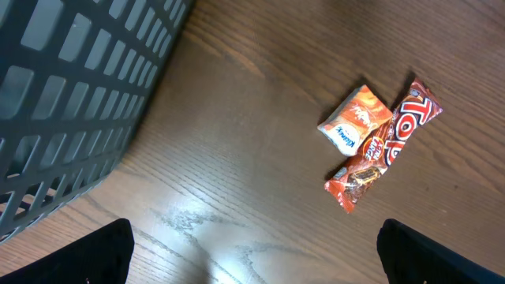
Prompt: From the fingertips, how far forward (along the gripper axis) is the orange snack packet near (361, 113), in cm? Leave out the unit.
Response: 21.2

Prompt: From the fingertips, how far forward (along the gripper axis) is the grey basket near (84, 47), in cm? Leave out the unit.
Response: 8.7

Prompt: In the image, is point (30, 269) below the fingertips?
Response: yes

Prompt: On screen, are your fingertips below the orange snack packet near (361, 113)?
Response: yes

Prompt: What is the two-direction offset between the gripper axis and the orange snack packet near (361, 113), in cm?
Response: right: 12.6; down: 2.9

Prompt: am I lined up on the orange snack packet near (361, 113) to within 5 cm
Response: no

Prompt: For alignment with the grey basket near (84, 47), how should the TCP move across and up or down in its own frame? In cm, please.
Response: left: 9.8; up: 5.7

